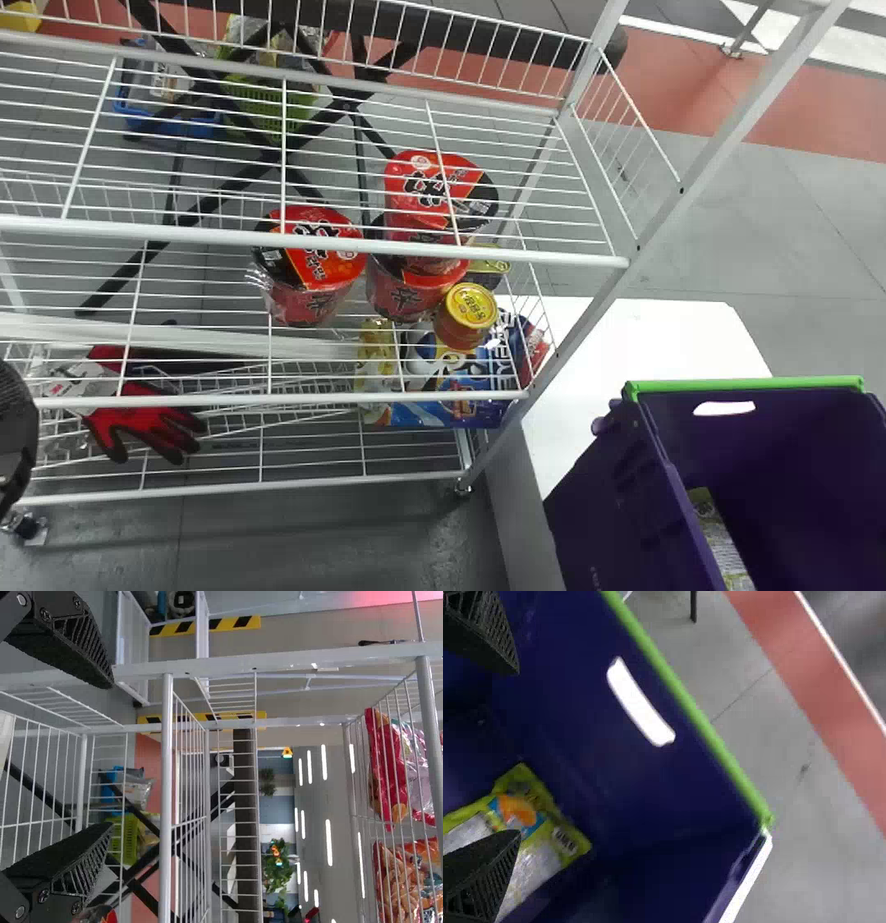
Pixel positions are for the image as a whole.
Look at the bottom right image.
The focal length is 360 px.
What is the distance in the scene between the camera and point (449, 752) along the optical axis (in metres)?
0.48

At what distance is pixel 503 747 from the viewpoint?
20.31 inches

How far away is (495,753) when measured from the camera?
1.667 feet

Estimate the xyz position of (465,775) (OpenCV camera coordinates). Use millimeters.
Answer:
(-271, 25, 479)

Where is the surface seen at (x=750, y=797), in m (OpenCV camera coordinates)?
(0.078, 0.037, 0.329)

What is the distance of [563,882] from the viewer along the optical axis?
48.7 centimetres

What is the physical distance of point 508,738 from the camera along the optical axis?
0.52 m

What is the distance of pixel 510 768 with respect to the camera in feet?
1.68

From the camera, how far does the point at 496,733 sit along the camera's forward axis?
51.7 cm

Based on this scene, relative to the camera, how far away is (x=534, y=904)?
0.46m

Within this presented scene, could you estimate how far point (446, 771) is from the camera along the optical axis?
0.47 metres
